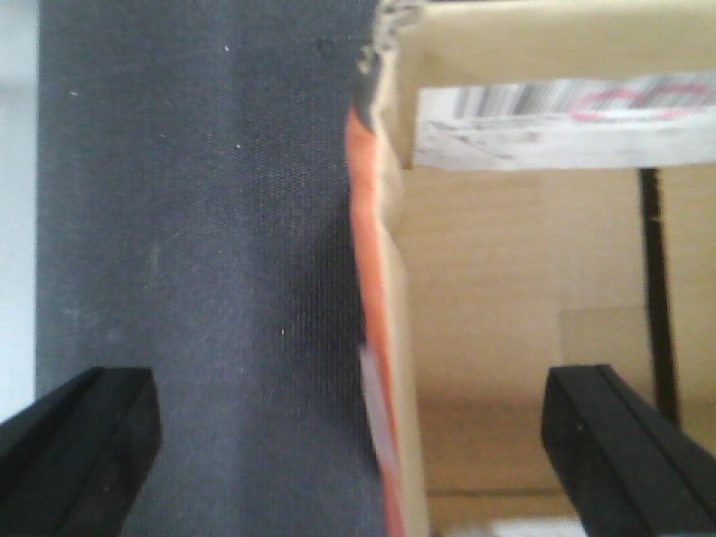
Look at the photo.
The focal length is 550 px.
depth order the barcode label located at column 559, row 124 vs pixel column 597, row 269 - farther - pixel column 597, row 269
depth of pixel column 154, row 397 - 10.8 cm
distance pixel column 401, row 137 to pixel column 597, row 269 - 13.4 cm
